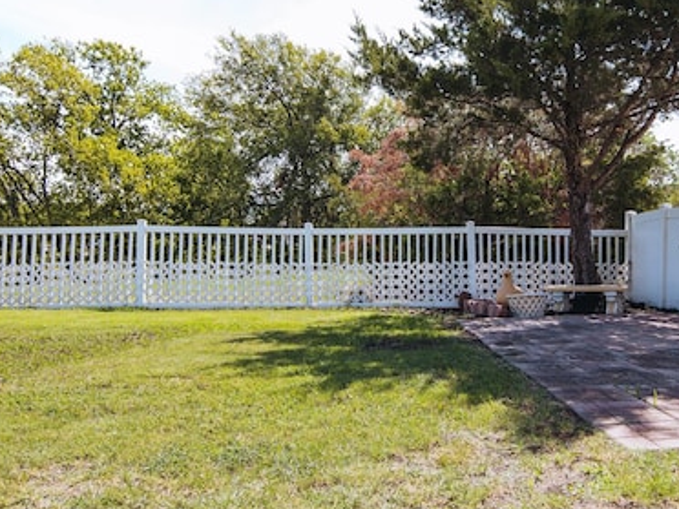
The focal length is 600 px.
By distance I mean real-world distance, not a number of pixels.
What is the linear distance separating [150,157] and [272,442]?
20191 millimetres

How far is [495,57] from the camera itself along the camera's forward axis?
842 cm

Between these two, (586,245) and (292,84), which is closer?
(586,245)

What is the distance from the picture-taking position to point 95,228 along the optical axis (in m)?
10.6

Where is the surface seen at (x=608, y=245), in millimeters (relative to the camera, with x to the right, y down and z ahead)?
(5166, -176, 11154)

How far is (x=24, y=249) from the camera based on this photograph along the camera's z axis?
10.6 metres

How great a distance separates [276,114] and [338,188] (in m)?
4.83

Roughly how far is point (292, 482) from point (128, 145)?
23.5 metres

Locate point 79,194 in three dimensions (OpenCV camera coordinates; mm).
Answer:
(-8770, -2055, 20988)

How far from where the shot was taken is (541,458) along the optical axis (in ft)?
9.37

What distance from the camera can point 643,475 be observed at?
2.58 metres

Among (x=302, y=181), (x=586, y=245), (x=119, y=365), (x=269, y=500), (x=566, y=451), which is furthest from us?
(x=302, y=181)

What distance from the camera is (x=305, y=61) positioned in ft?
74.5

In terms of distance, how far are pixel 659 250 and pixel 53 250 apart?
409 inches

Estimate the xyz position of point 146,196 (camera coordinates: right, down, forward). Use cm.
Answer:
(-666, -205, 2141)

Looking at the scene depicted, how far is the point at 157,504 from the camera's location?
2468 mm

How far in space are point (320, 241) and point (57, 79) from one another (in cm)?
1394

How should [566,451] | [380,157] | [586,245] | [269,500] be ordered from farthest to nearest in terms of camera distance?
[380,157]
[586,245]
[566,451]
[269,500]

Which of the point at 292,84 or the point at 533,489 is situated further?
the point at 292,84

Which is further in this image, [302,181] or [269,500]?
[302,181]

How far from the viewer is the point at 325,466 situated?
2812 mm

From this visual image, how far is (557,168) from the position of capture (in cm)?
1316

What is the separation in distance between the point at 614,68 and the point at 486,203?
4.87m
